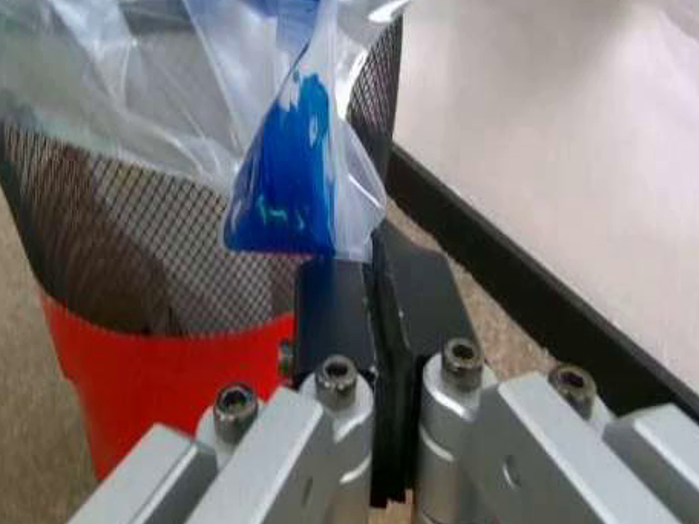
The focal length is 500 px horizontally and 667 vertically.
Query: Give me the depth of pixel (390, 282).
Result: 11.1 cm
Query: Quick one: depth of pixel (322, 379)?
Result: 8.6 cm
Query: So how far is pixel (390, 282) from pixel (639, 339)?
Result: 33.8 cm
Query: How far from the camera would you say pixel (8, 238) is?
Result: 49.8 cm
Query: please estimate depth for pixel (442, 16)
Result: 46.7 cm
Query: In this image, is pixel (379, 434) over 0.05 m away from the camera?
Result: yes
